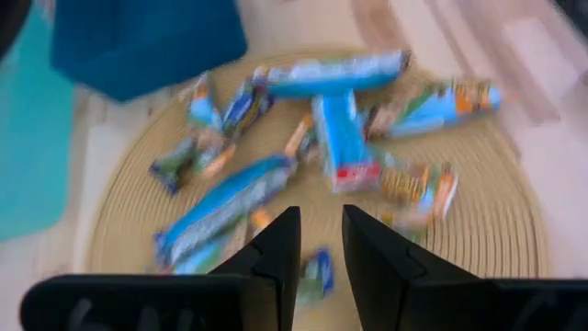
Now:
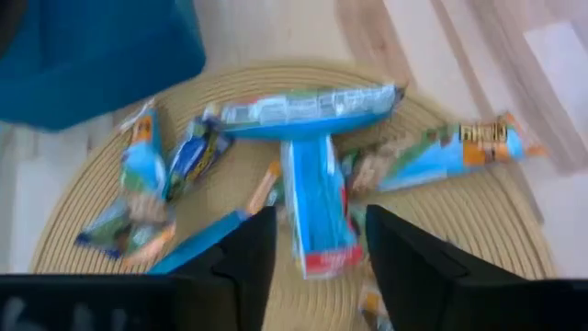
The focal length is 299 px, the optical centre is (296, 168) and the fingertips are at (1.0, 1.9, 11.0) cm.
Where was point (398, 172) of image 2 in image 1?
[405, 119]
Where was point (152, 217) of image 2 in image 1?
[216, 142]
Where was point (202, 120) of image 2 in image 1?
[252, 81]
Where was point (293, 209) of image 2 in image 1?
[325, 140]
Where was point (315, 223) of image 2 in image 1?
[343, 146]
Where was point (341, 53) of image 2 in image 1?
[356, 41]
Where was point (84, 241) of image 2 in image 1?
[154, 170]
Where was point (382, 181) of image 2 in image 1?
[393, 126]
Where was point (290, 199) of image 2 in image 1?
[322, 135]
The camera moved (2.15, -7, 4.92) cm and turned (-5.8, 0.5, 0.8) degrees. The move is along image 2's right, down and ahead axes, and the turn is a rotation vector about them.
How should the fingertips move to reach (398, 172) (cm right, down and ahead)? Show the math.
Match in image 1: (405, 119)
Lens distortion: small
Corrected for the turn = (405, 119) rotated by (5.8, -0.5, -0.8) degrees = (404, 86)
Parallax in y = 86 − 172 = -86 px
Pixels from centre = 86 − 168 = -82 px
Depth = (focal length × move down − pixels from centre × move ahead) ÷ parallax = (299 × (-7) − (-82) × 4.92) ÷ (-86) = (-2093 − (-403.44)) ÷ (-86) = -1689.56 ÷ (-86) = 19.6 cm
Right of the camera = (x − centre x) × depth ÷ focal length = (398 − 296) × 19.6 ÷ 299 = 6.7 cm
Down from the camera = (y − centre y) × depth ÷ focal length = (172 − 168) × 19.6 ÷ 299 = 0.3 cm
Offset = (right, down, depth) − fingertips = (6.7, 0.3, 19.6) − (1.0, 1.9, 11.0) = (5.7, -1.6, 8.6) cm
If I closed now, would that point be between the fingertips? no
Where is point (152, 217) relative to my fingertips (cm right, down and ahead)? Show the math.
Match in image 1: (216, 142)
Lens distortion: small
Corrected for the turn = (216, 142) rotated by (5.8, -0.5, -0.8) degrees = (211, 112)
Parallax in y = 112 − 217 = -105 px
Pixels from centre = 112 − 168 = -56 px
Depth = (focal length × move down − pixels from centre × move ahead) ÷ parallax = (299 × (-7) − (-56) × 4.92) ÷ (-105) = (-2093 − (-275.52)) ÷ (-105) = -1817.48 ÷ (-105) = 17.3 cm
Right of the camera = (x − centre x) × depth ÷ focal length = (152 − 296) × 17.3 ÷ 299 = -8.3 cm
Down from the camera = (y − centre y) × depth ÷ focal length = (217 − 168) × 17.3 ÷ 299 = 2.8 cm
Offset = (right, down, depth) − fingertips = (-8.3, 2.8, 17.3) − (1.0, 1.9, 11.0) = (-9.3, 0.9, 6.3) cm
If I closed now, would that point be between the fingertips? no
